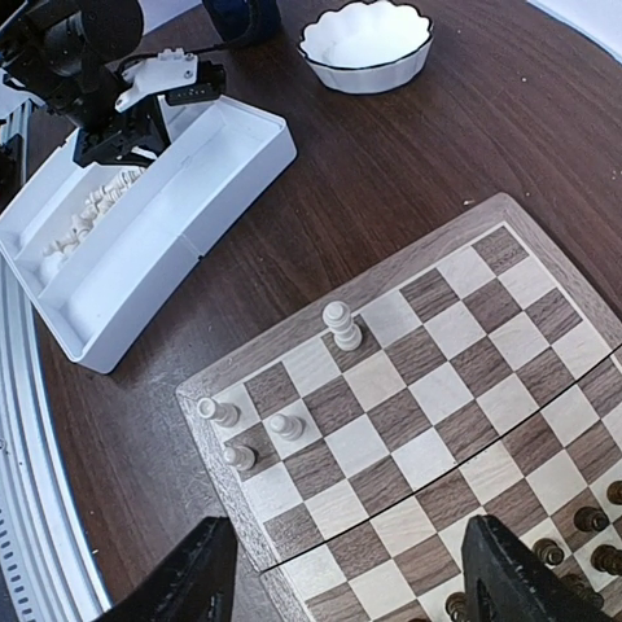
Q1. Please estimate the fingertips' distance from the board at pixel (483,395). A rough figure will do.
A1. 19 centimetres

Q2. Quick one: is the white divided plastic tray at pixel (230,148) leftward of the tool tip?
A2. yes

Q3. Distance from the jaw tips to the white divided plastic tray along the approach axis? A rough figure will do.
A3. 38 centimetres

